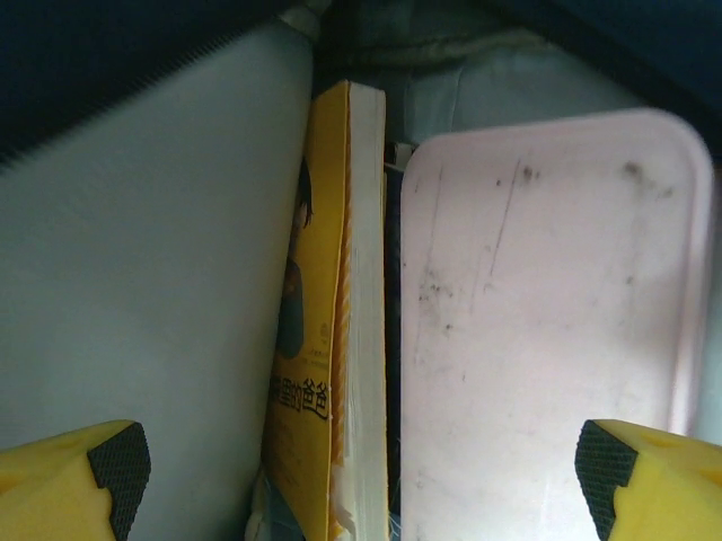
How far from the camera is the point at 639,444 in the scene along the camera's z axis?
0.08 metres

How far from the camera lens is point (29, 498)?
6.2 centimetres

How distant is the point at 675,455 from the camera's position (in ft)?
0.24

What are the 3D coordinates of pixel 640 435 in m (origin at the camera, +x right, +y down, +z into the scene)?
(0.051, 0.029, 0.080)

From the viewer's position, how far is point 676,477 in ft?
0.22

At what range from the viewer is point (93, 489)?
0.08 meters

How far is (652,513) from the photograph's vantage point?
2.80 inches

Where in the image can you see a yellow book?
(327, 316)

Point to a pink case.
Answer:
(542,338)

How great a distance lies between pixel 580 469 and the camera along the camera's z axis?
9.4 cm

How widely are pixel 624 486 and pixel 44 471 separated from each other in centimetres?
9.7

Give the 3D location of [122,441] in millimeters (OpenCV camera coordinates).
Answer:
(-46, 32, 84)

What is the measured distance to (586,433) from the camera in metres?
0.09
